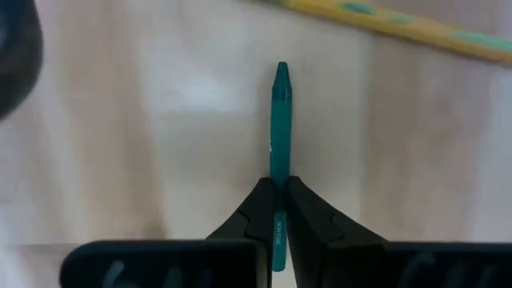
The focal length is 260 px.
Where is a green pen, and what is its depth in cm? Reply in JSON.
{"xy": [279, 137], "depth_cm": 9.7}
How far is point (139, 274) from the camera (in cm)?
3.5
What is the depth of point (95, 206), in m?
0.120
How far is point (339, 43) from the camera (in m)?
0.092
